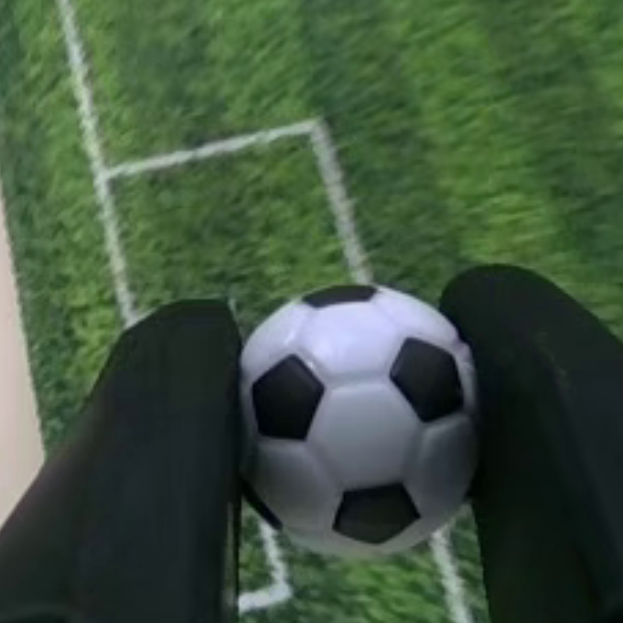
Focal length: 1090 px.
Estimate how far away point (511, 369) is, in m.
0.08
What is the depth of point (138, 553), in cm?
6.3
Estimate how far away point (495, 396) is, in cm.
8.4
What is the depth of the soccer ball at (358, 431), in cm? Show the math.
Real span ≈ 2.2 cm
Opposite edges: (358, 286), (358, 555)
Apparent span = 555 - 286 = 269 px
Distance from the camera = focal length · real span / apparent span = 1090 · 2.2 / 269 = 8.9 cm
